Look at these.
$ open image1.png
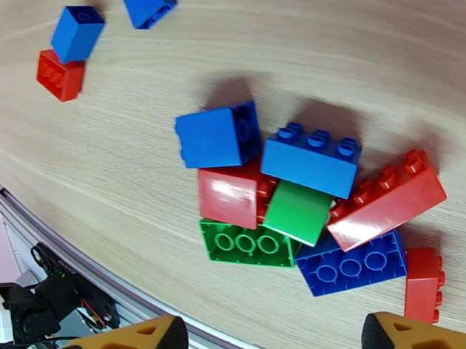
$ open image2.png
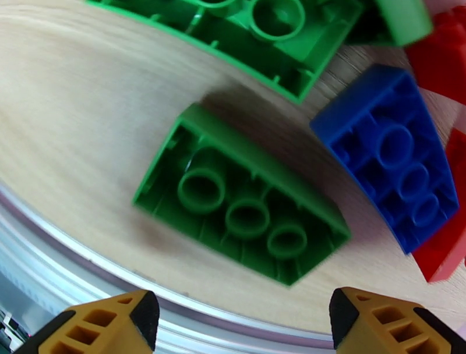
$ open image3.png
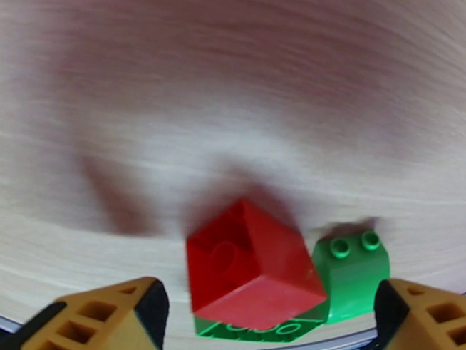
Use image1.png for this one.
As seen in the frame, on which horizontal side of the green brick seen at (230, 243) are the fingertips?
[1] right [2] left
1
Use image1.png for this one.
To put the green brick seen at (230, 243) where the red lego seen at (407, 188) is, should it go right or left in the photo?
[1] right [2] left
1
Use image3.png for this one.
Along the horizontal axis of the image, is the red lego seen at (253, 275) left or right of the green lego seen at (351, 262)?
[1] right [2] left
2
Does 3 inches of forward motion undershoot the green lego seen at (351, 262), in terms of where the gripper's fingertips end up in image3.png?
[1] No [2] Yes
1
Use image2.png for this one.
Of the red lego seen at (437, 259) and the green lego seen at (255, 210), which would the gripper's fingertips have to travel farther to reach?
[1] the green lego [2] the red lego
2
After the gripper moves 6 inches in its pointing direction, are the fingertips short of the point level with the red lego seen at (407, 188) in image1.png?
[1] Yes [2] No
2
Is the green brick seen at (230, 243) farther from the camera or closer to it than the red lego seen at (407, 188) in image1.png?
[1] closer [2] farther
2
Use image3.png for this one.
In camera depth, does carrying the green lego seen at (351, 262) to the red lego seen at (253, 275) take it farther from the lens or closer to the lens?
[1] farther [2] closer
2
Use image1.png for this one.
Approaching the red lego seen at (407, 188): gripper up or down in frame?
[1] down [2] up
2
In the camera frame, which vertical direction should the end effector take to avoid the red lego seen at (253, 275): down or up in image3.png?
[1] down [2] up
1
